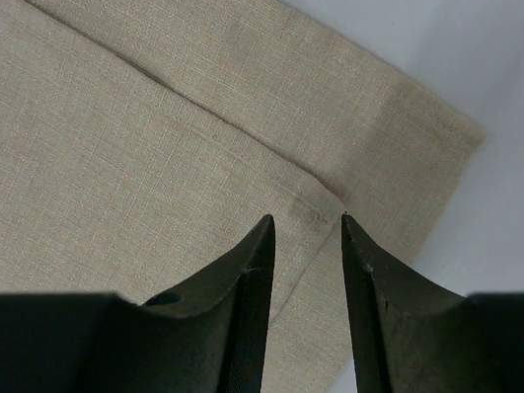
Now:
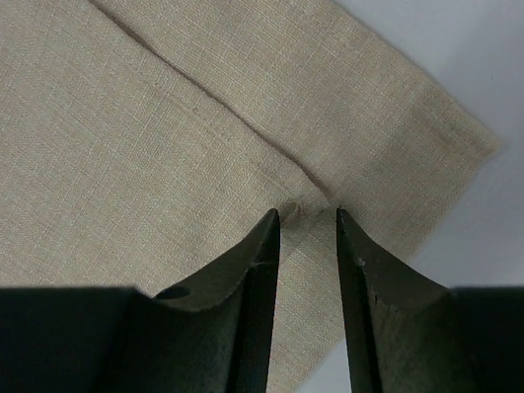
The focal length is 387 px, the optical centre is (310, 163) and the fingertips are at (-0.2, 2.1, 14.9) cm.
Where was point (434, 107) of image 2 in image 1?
[427, 109]
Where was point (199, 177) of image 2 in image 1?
[224, 197]
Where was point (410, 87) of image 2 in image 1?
[404, 95]
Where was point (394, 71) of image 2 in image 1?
[388, 83]
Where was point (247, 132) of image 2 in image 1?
[264, 151]
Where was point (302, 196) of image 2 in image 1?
[320, 203]
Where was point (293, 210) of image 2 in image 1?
[313, 217]
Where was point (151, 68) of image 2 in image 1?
[171, 104]
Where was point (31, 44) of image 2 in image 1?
[55, 95]
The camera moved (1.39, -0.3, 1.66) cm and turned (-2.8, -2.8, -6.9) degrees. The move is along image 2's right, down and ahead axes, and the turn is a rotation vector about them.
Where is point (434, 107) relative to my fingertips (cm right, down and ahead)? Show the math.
Match in image 1: (427, 109)
Lens distortion: small
With the camera's turn undone = (427, 109) rotated by (2.8, 2.8, 6.9) degrees = (456, 105)
Parallax in x = 456 - 434 = 22 px
Pixels from centre = 456 - 310 = 146 px
Depth = (focal length * move right - pixels from centre * move ahead) / parallax = (387 * 1.39 - 146 * 1.66) / 22 = (537.93 - 242.36) / 22 = 295.57 / 22 = 13.4 cm
Right of the camera = (x - centre x) * depth / focal length = (434 - 310) * 13.4 / 387 = 4.3 cm
Down from the camera = (y - centre y) * depth / focal length = (107 - 163) * 13.4 / 387 = -1.9 cm
From the fingertips = (right, down, depth) - fingertips = (4.3, -1.9, 13.4) - (-0.2, 2.1, 14.9) = (4.5, -4.0, -1.5) cm
Is that point where the fingertips would close? no
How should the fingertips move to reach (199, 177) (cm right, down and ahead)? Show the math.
Match in image 1: (224, 197)
Lens distortion: small
With the camera's turn undone = (224, 197) rotated by (2.8, 2.8, 6.9) degrees = (242, 169)
Parallax in x = 242 - 199 = 43 px
Pixels from centre = 242 - 310 = -68 px
Depth = (focal length * move right - pixels from centre * move ahead) / parallax = (387 * 1.39 - (-68) * 1.66) / 43 = (537.93 - (-112.88)) / 43 = 650.81 / 43 = 15.1 cm
Right of the camera = (x - centre x) * depth / focal length = (199 - 310) * 15.1 / 387 = -4.3 cm
Down from the camera = (y - centre y) * depth / focal length = (177 - 163) * 15.1 / 387 = 0.5 cm
From the fingertips = (right, down, depth) - fingertips = (-4.3, 0.5, 15.1) - (-0.2, 2.1, 14.9) = (-4.1, -1.6, 0.2) cm
Is that point where the fingertips would close? maybe
